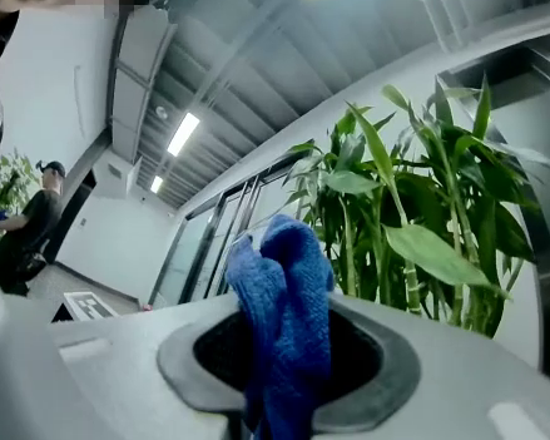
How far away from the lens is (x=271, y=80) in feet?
6.063

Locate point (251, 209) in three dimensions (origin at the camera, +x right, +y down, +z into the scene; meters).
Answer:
(-0.253, -0.104, 2.003)

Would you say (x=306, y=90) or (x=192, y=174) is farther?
(x=192, y=174)

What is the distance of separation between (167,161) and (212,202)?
168.6cm

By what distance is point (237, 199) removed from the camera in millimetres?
2499

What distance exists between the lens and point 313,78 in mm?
1692

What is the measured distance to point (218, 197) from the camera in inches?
119.23

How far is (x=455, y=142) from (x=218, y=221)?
8.761 feet

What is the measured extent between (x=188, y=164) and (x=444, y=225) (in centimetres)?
431.8

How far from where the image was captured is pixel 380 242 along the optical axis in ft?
0.946

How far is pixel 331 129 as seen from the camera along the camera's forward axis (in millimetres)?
1475

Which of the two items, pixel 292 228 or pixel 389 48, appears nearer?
pixel 292 228

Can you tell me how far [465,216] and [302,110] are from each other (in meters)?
2.338

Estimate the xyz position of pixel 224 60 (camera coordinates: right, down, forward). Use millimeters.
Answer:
(-597, -1725, 1646)

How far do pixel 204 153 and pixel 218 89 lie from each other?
1480mm

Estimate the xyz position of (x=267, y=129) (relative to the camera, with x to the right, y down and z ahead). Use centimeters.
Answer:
(-12.5, -129.6, 254.0)

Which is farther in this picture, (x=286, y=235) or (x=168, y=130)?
(x=168, y=130)

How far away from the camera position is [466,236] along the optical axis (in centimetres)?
19.7

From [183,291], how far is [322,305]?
268.3 centimetres

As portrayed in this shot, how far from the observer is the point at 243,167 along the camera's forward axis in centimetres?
281.9

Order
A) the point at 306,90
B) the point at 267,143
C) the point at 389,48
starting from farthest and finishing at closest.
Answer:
1. the point at 267,143
2. the point at 306,90
3. the point at 389,48

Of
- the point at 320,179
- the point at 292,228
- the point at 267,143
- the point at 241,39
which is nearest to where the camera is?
the point at 292,228

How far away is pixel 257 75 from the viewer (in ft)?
5.961
